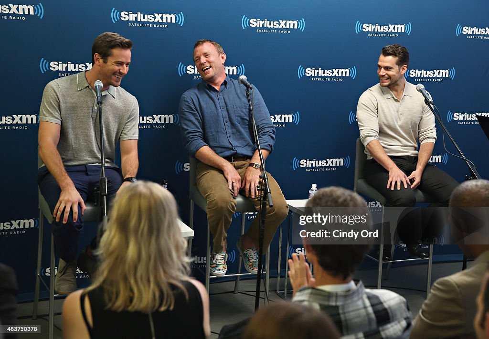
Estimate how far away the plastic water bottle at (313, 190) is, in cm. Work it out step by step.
Edge pixels: (316, 183), (309, 198)
Physical size across the line of sight ≈ 11.1 cm
Size in the image = √((316 − 309)² + (198 − 183)²) = 17 px
Focal length ≈ 550 px
Depth = focal length × physical size / size in the image = 550 × 11.1 / 17 = 359.1 cm
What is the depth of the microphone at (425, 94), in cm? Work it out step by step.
Edge pixels: (417, 84), (433, 104)
Physical size across the line of sight ≈ 15.8 cm
Size in the image = √((433 − 417)² + (104 − 84)²) = 26 px
Depth = focal length × physical size / size in the image = 550 × 15.8 / 26 = 334.2 cm
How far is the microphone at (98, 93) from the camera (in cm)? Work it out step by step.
Edge pixels: (97, 80), (100, 104)
Physical size across the line of sight ≈ 11.5 cm
Size in the image = √((100 − 97)² + (104 − 80)²) = 24 px
Depth = focal length × physical size / size in the image = 550 × 11.5 / 24 = 263.5 cm
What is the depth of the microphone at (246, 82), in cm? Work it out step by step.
Edge pixels: (241, 75), (251, 90)
Physical size across the line of sight ≈ 9.5 cm
Size in the image = √((251 − 241)² + (90 − 75)²) = 18 px
Depth = focal length × physical size / size in the image = 550 × 9.5 / 18 = 290.3 cm
